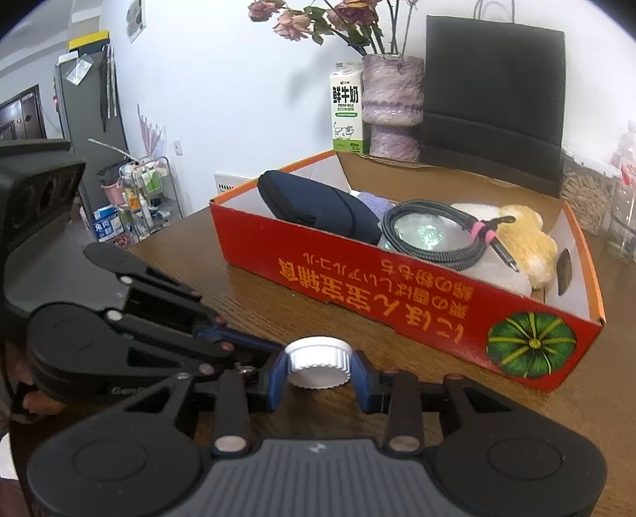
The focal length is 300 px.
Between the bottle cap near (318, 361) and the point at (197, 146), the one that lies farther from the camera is the point at (197, 146).
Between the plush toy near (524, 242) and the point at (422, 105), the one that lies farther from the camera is the point at (422, 105).
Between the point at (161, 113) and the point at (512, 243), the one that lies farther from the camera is the point at (161, 113).
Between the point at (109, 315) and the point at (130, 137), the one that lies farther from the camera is the point at (130, 137).
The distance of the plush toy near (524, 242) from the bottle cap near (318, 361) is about 22 cm.
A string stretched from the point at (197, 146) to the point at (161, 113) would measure 47 cm.
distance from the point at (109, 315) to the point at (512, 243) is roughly 30 cm
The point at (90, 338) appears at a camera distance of 9 cm.
